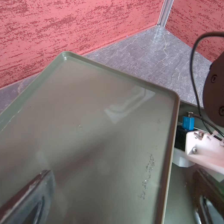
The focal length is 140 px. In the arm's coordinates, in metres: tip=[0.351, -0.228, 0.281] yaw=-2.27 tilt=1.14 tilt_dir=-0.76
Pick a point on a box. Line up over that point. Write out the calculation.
Box: at (74, 111)
Going straight down, the gripper lands at: (114, 190)
Gap right in the picture ≈ -0.055 m
Gap up in the picture ≈ 0.081 m
Picture right, in the arm's axes = (cos(yaw), sin(yaw)) = (cos(-2.27), sin(-2.27)) = (-0.644, -0.765)
Picture up, in the arm's axes = (-sin(yaw), cos(yaw)) = (0.765, -0.644)
Move = gap right * picture right + gap up * picture up = -0.055 * (-0.644, -0.765) + 0.081 * (0.765, -0.644) = (0.097, -0.010) m
Goal = tip + move = (0.351, -0.228) + (0.097, -0.010) = (0.448, -0.238) m
Distance to move = sqrt(0.097^2 + (-0.010)^2) = 0.098 m
Lined up before moving (within 0.02 m)? 0.098 >= 0.02, so no
